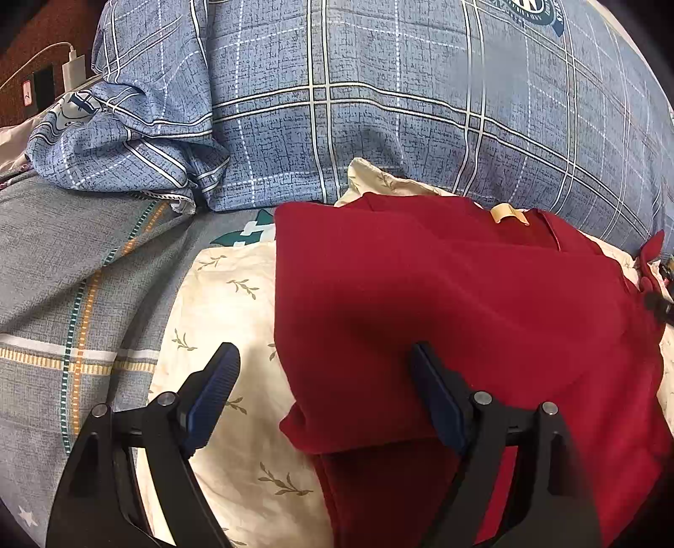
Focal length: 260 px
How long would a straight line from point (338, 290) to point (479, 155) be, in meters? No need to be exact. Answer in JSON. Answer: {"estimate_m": 0.20}
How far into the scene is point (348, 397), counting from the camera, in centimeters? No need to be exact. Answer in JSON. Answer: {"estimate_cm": 10}
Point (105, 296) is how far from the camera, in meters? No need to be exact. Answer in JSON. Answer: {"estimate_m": 0.13}
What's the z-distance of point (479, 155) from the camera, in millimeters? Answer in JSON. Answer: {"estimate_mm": 198}
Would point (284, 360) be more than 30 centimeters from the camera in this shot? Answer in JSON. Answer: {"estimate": false}
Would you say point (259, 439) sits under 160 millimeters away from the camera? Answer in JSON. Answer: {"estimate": true}
